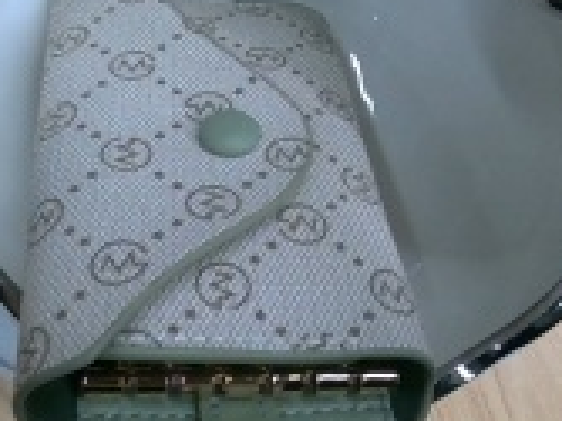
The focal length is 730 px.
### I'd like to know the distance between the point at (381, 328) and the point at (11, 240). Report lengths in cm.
6.3 cm

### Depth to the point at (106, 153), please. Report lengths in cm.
11.9 cm

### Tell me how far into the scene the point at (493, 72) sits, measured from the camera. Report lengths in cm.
14.4 cm

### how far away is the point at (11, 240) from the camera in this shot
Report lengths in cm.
12.2 cm

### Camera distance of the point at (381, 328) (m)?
0.110 m

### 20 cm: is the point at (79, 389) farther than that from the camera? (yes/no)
No

